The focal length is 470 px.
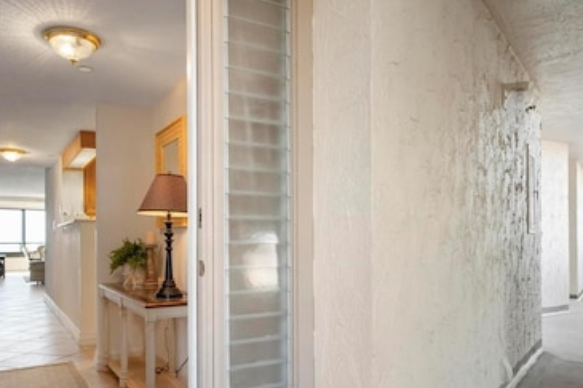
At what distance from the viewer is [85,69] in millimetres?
3329

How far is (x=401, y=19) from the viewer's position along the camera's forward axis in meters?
1.84

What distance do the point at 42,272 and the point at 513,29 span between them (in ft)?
36.7

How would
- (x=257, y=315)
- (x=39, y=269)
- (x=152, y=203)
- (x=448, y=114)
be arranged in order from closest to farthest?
(x=257, y=315) → (x=448, y=114) → (x=152, y=203) → (x=39, y=269)

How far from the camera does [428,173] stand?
6.60 ft

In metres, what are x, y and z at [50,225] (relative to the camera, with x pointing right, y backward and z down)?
(-3.99, -7.48, 0.54)

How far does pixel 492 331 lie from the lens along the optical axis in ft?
9.20

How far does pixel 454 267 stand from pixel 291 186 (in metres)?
0.96

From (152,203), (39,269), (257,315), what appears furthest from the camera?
(39,269)

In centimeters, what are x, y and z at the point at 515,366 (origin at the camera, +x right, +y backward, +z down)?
(156, -332, 122)

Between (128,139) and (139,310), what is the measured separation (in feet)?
6.27

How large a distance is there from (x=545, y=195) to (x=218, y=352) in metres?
6.08

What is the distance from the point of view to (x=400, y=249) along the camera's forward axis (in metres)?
1.74

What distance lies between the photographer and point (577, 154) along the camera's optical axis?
302 inches

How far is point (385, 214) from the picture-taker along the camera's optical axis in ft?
5.45

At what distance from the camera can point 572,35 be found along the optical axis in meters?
3.34

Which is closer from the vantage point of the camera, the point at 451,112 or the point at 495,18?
the point at 451,112

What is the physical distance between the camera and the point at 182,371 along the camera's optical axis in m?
3.36

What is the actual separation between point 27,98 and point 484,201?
3.62 m

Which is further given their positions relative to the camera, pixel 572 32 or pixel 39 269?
pixel 39 269

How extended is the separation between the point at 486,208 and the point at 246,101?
169 centimetres

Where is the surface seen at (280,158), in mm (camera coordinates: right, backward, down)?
(-48, -1821, -129)

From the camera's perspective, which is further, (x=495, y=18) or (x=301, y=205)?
(x=495, y=18)
